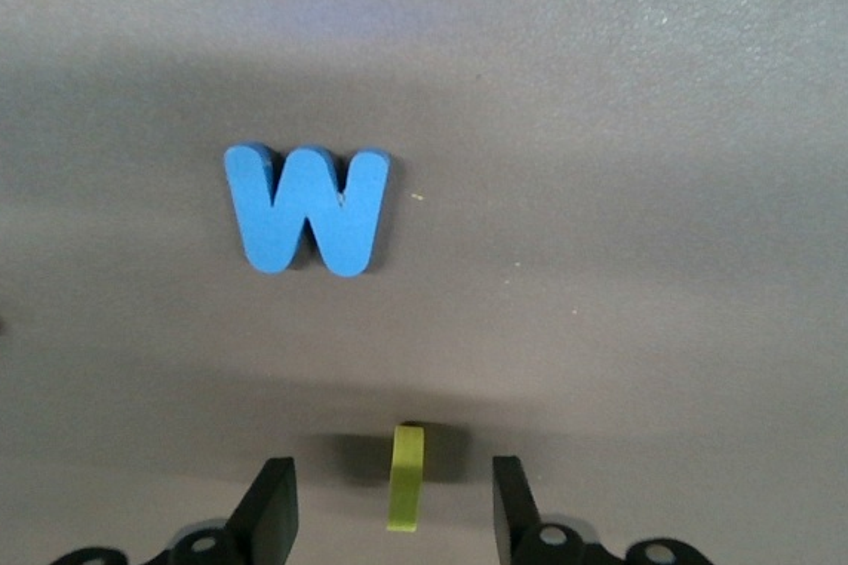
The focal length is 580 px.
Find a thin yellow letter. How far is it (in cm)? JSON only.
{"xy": [406, 478], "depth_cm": 15.1}
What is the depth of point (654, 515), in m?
0.18
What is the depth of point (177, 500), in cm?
17.8
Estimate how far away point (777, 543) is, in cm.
18.3
